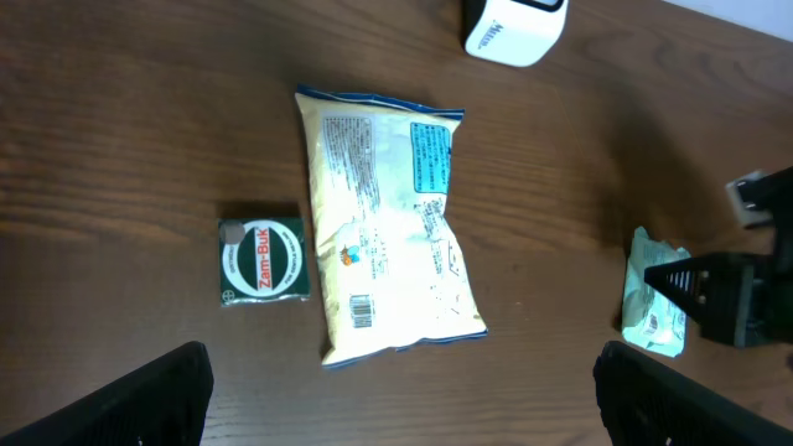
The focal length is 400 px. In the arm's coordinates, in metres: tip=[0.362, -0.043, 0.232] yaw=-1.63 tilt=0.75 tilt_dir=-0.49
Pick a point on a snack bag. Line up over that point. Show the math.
Snack bag: at (400, 304)
Going straight down, the gripper lands at: (287, 325)
Error right in the image ≈ 0.078 m
Error up in the image ≈ 0.018 m
Image right, in the arm's axes = (cos(yaw), sin(yaw)) = (cos(-1.63), sin(-1.63)) = (-0.059, -0.998)
Image up, in the arm's axes = (-sin(yaw), cos(yaw)) = (0.998, -0.059)
Move = error right × image right + error up × image up = 0.078 × (-0.059, -0.998) + 0.018 × (0.998, -0.059) = (0.013, -0.079) m
Target = tip + move = (0.362, -0.043) + (0.013, -0.079) = (0.375, -0.122) m
Distance to move = √(0.013² + (-0.079)²) = 0.080 m
Lined up before the move (within 0.02 m)? 0.080 ≥ 0.02, so no
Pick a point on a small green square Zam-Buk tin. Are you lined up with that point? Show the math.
Small green square Zam-Buk tin: at (263, 243)
Going straight down, the gripper lands at: (287, 325)
Error right in the image ≈ -0.024 m
Error up in the image ≈ 0.060 m
Image right, in the arm's axes = (cos(yaw), sin(yaw)) = (cos(-1.63), sin(-1.63)) = (-0.059, -0.998)
Image up, in the arm's axes = (-sin(yaw), cos(yaw)) = (0.998, -0.059)
Move = error right × image right + error up × image up = -0.024 × (-0.059, -0.998) + 0.060 × (0.998, -0.059) = (0.061, 0.020) m
Target = tip + move = (0.362, -0.043) + (0.061, 0.020) = (0.423, -0.023) m
Distance to move = √(0.061² + 0.020²) = 0.064 m
Lined up (within 0.02 m)? 0.064 ≥ 0.02, so no
